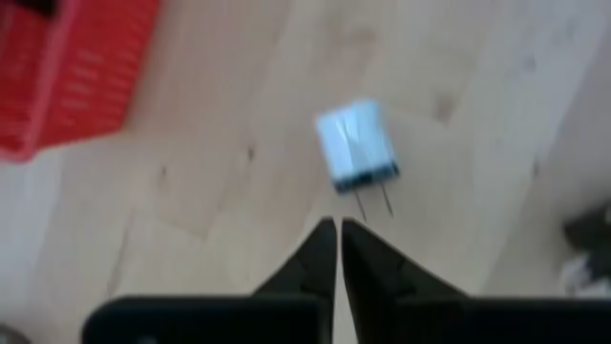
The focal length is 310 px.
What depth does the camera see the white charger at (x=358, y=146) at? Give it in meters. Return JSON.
{"answer_m": 0.127}
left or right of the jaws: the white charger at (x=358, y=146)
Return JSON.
{"answer": "right"}
